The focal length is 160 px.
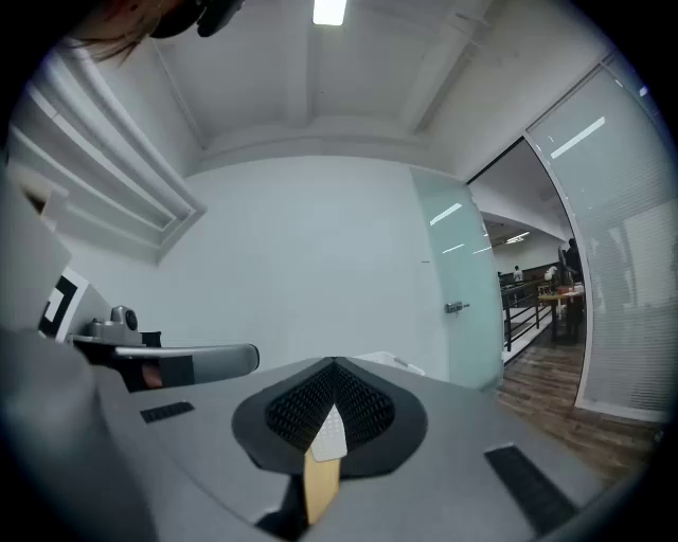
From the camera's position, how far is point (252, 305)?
1.005 metres

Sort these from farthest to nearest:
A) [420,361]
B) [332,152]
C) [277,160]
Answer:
1. [332,152]
2. [277,160]
3. [420,361]

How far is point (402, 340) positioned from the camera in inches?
43.82

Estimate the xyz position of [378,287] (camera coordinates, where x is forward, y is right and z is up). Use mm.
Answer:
(1156, 309, -85)

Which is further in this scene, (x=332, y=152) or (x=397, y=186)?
(x=332, y=152)

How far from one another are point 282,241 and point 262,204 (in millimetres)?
369

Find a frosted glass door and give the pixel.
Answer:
(466, 296)

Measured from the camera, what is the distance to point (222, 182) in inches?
44.04

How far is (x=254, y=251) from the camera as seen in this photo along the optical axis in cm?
106.8

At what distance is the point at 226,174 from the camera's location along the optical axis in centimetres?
113.5

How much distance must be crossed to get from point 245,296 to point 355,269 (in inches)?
31.40

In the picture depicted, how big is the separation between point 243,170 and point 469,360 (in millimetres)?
2580

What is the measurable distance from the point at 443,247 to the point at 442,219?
0.281 m

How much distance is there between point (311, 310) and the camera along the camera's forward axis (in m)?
1.060

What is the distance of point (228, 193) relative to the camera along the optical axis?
3.642 ft

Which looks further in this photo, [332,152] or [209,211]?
[332,152]

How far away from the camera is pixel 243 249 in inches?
41.60

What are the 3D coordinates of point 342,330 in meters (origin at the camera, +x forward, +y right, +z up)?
(1.066, 0.041, -0.377)
